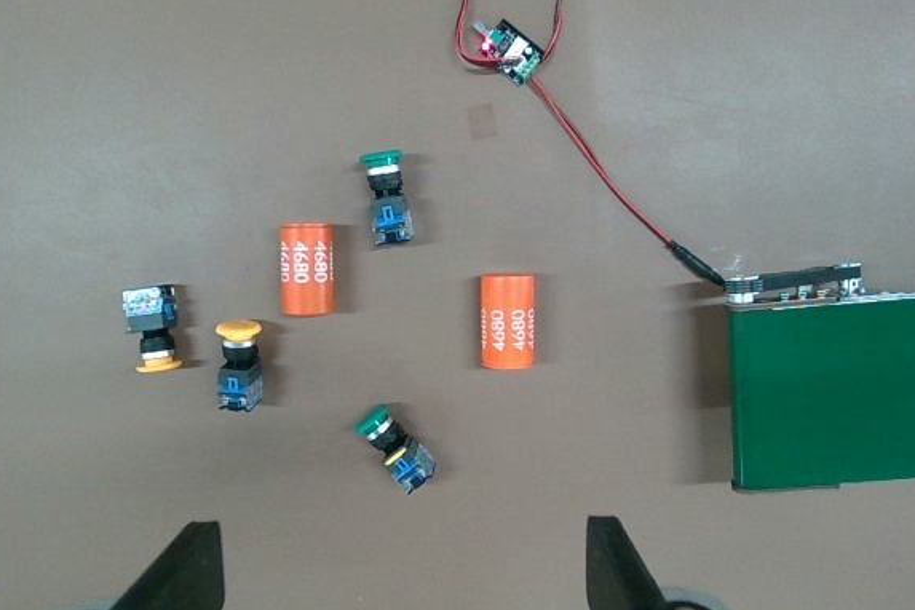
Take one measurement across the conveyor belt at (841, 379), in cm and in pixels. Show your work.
Physical span ~ 17.6 cm
Edge pixels: (838, 266), (845, 483)
Apparent span = sqrt((845 - 838)**2 + (483 - 266)**2) = 217 px
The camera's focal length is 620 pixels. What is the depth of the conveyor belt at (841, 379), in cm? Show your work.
Depth = focal length * physical span / apparent span = 620 * 17.6 / 217 = 50.3 cm
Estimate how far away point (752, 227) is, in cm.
54.7
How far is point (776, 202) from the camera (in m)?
0.544
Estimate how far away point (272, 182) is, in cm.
56.5
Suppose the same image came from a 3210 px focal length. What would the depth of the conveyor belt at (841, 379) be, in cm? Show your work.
Depth = focal length * physical span / apparent span = 3210 * 17.6 / 217 = 260.4 cm
